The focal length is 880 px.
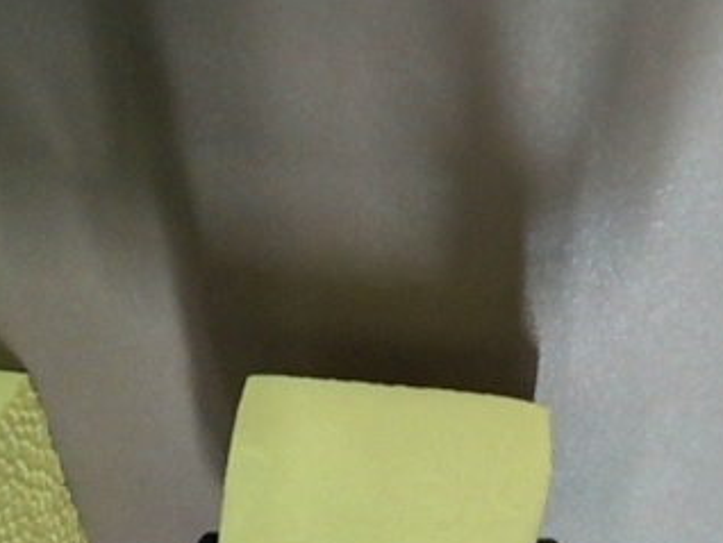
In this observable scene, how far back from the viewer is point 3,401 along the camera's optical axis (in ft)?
0.602

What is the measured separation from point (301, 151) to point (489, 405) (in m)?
0.056

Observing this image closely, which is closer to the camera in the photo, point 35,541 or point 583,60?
point 583,60

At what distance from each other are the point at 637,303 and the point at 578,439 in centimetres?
3.7

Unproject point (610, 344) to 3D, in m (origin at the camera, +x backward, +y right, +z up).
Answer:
(-0.167, 0.048, -0.014)

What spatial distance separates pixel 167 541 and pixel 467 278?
4.18 inches

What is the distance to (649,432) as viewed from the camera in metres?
0.178

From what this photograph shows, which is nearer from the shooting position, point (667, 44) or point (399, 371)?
point (667, 44)

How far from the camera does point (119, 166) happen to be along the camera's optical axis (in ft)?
0.519

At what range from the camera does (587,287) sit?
0.160 m

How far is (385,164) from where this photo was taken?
0.151m

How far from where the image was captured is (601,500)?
19.1 cm

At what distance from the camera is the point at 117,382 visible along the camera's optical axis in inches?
7.38

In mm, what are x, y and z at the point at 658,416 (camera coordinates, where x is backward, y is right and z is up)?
(-176, 61, -30)

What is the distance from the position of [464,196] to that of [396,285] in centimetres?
2.3

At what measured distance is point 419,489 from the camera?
145 mm

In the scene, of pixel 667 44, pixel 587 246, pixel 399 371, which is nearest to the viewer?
pixel 667 44

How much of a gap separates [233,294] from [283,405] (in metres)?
0.025

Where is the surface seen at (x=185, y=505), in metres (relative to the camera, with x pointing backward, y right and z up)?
(-0.207, -0.040, -0.054)

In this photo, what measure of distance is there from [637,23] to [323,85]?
1.99 inches

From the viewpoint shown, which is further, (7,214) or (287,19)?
(7,214)

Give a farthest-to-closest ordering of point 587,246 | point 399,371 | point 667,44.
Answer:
point 399,371, point 587,246, point 667,44

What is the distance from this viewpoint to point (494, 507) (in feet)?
0.466
